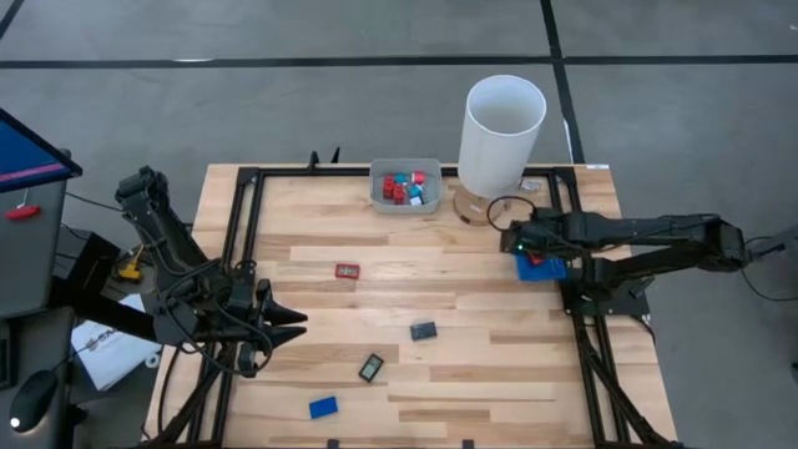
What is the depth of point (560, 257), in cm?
80.2
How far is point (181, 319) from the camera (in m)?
0.590
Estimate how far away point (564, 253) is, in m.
0.757
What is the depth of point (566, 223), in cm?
75.3
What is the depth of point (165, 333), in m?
0.582
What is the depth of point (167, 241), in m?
0.704
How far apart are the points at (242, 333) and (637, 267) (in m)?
0.779
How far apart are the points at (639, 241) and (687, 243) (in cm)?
7.2
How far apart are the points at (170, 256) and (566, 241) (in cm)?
72.0
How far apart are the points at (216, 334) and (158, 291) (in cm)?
12.6
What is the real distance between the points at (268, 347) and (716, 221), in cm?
81.6
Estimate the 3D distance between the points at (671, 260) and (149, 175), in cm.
103.2
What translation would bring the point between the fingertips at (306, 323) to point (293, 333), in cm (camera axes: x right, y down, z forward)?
-1.7, 1.2, -2.0
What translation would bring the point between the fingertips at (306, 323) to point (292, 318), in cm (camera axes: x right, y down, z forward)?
-2.7, -0.6, 1.1
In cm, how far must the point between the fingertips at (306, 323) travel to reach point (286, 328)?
3.7
